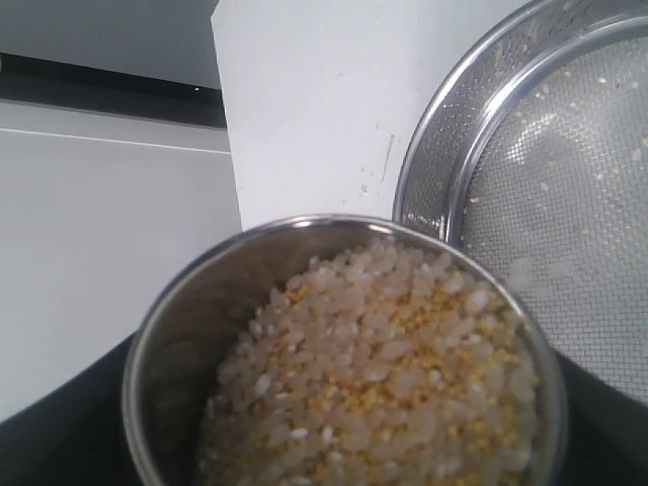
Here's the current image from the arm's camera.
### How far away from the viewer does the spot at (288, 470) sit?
0.061m or so.

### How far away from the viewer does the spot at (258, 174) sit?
0.555m or so.

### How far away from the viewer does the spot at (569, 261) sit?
0.233m or so.

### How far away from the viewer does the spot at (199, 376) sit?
0.099m or so.

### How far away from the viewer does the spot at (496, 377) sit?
0.080m or so.

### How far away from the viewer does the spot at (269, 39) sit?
0.541m or so.

